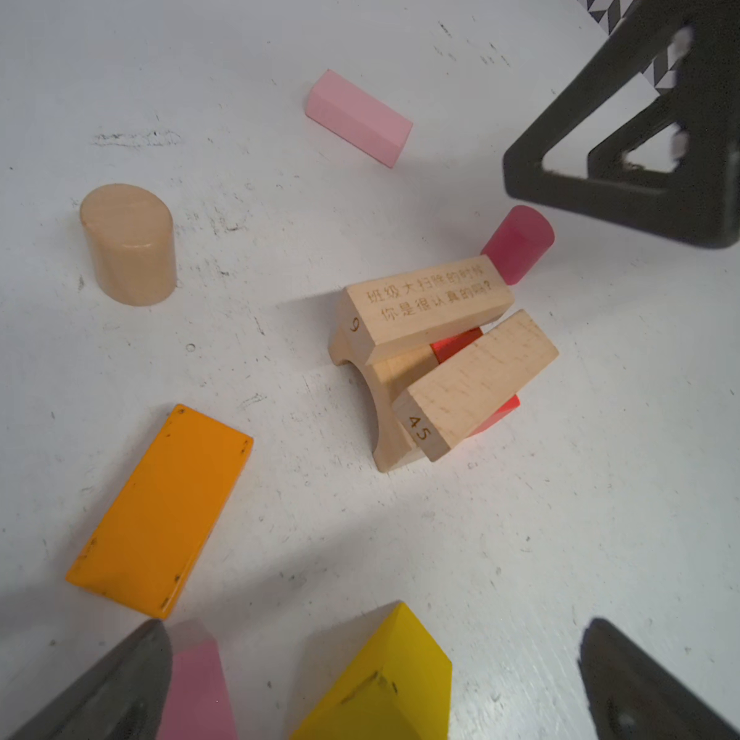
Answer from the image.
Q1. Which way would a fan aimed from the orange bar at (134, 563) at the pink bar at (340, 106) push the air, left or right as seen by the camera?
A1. right

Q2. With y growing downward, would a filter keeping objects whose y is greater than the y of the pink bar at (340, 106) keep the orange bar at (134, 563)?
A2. yes

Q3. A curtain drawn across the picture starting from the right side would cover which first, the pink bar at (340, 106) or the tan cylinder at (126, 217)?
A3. the pink bar

